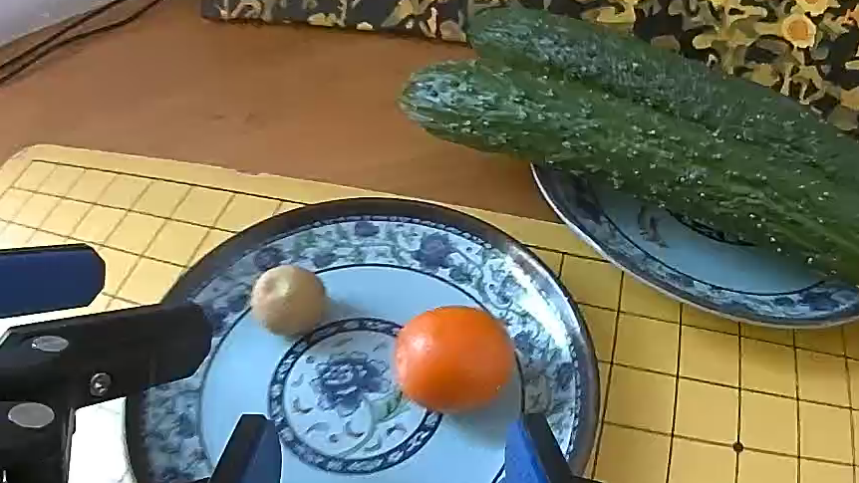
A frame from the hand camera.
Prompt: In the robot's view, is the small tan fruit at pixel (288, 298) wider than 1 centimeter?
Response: Yes.

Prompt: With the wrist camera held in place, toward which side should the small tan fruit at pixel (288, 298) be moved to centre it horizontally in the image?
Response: Right.

